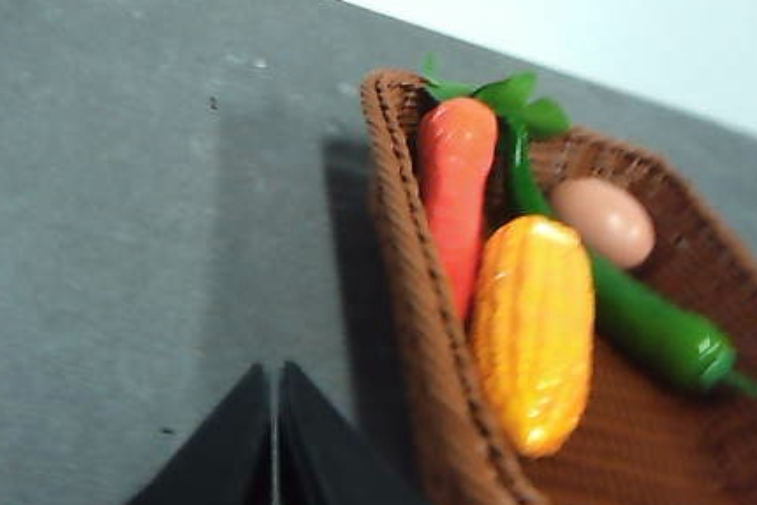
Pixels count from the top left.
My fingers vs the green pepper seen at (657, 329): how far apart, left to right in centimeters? 17 right
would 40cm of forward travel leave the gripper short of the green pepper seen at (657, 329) no
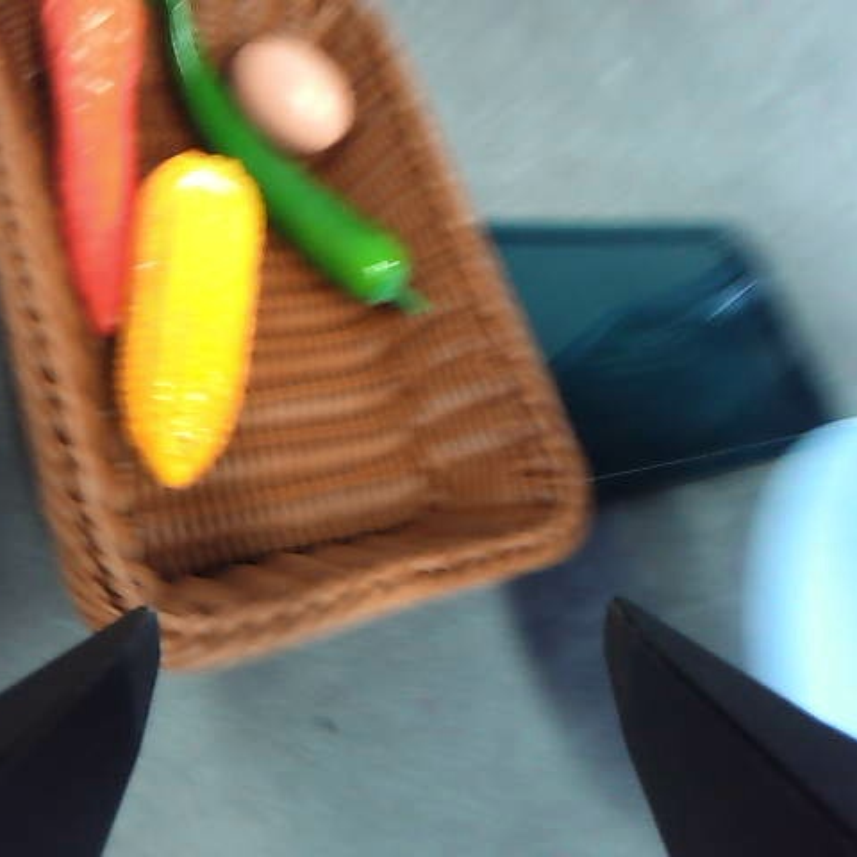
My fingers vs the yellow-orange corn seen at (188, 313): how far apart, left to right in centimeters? 7 left
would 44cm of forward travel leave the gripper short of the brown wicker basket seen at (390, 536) no
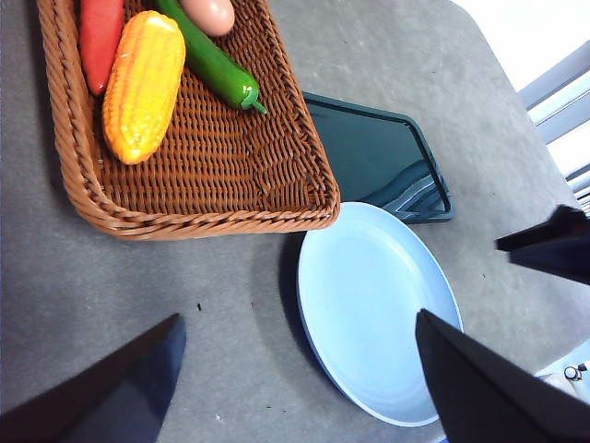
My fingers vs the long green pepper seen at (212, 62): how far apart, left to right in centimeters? 8 left
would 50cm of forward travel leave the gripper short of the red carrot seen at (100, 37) no
